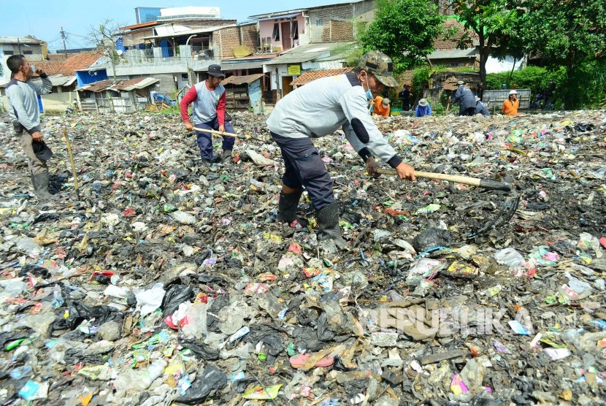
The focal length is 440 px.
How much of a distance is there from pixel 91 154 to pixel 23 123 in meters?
3.53

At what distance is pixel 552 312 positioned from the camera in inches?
107

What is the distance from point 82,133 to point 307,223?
383 inches

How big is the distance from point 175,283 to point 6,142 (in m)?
9.97

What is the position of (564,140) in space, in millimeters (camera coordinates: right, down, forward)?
(4194, -1000, 7031)

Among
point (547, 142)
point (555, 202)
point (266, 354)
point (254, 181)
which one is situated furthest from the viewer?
point (547, 142)

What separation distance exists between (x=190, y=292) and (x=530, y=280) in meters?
2.44

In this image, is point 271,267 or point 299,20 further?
point 299,20

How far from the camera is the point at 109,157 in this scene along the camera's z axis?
840cm

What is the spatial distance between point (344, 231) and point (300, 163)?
0.88 m

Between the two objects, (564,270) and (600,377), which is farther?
(564,270)

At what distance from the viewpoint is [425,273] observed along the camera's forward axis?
3.25 meters

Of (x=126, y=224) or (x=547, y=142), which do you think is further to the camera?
(x=547, y=142)

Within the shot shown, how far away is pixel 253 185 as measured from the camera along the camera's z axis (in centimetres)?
582

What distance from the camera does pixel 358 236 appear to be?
158 inches

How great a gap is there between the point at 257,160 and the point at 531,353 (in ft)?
16.9

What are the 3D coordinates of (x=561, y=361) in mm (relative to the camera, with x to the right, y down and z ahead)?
(1387, 849, 2357)

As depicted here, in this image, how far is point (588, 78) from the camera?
626 inches

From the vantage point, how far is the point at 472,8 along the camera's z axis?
1638 cm

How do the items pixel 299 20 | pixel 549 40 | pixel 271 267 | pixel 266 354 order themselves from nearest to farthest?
pixel 266 354, pixel 271 267, pixel 549 40, pixel 299 20

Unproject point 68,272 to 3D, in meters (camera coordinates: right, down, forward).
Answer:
(-2.07, 0.61, 3.89)

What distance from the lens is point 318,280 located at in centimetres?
341

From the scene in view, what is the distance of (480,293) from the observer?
9.66 feet
